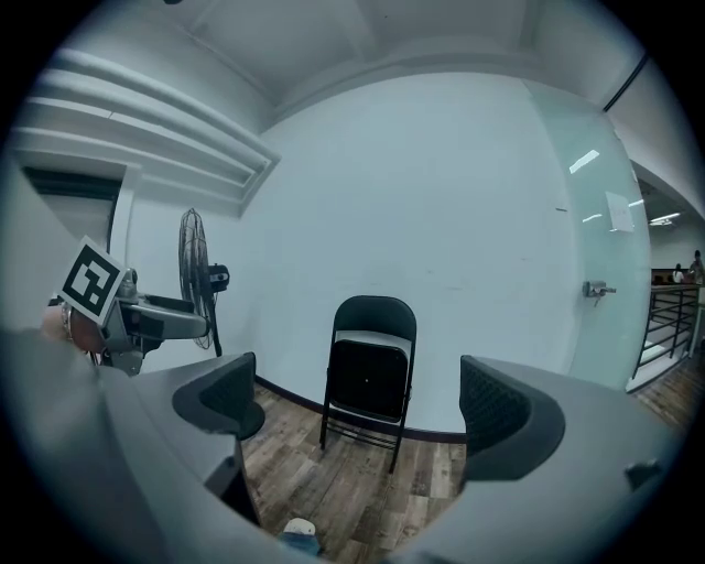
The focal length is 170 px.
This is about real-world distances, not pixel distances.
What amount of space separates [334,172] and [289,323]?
1065mm

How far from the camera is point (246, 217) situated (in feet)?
4.245

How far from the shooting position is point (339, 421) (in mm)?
974

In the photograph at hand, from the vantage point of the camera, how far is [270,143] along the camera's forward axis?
116.7cm

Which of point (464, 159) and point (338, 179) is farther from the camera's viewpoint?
point (338, 179)

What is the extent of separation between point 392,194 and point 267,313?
1.214 m

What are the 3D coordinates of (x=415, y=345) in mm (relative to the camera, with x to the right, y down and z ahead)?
(326, 342, 802)

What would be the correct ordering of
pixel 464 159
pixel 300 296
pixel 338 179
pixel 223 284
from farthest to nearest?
pixel 300 296 > pixel 338 179 > pixel 223 284 > pixel 464 159

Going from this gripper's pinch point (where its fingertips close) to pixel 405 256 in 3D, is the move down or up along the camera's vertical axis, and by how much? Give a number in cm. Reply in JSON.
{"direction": "up", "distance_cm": 17.2}

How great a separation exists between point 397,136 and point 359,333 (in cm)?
115.6

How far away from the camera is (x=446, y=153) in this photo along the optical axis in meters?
0.691

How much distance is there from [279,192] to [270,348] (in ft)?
4.088

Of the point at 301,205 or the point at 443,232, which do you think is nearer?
the point at 443,232

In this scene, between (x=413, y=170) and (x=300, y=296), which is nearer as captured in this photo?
(x=413, y=170)

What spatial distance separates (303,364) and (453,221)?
128.5 centimetres

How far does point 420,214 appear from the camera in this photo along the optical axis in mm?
774

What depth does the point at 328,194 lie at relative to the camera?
964 millimetres

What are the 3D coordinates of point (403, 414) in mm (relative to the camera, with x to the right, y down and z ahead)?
(250, 668, 670)

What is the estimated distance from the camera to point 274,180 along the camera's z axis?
3.752 ft

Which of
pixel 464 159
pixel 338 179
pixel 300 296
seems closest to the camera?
pixel 464 159

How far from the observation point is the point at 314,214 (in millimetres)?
1009

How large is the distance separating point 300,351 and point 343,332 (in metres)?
0.443

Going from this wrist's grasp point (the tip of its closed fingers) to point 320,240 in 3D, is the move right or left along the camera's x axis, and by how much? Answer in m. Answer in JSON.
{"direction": "left", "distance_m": 0.197}

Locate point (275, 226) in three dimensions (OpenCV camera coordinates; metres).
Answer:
(-0.576, -0.398, 1.146)

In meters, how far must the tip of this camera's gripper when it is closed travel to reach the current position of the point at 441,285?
0.779

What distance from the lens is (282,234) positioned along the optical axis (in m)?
1.121

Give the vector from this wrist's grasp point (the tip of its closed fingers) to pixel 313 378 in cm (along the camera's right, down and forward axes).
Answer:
(-27.7, 65.4, 96.5)
